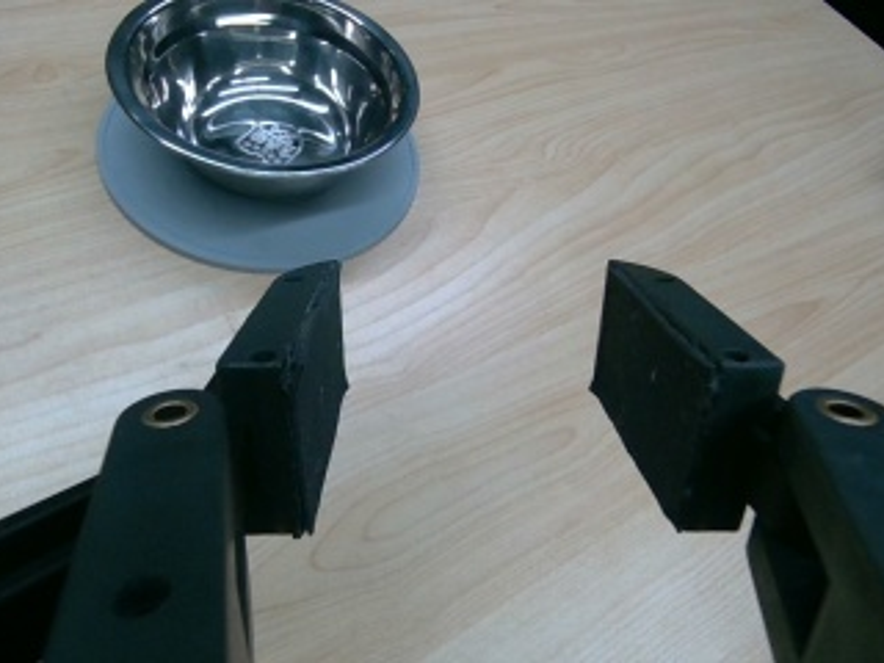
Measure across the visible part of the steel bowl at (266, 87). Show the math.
Real size ~ 12.8 cm
Edges: (117, 98), (418, 98)
Apparent size = 418 - 117 = 301 px
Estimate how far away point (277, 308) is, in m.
0.094
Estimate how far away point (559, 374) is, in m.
0.284
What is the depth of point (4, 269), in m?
0.247
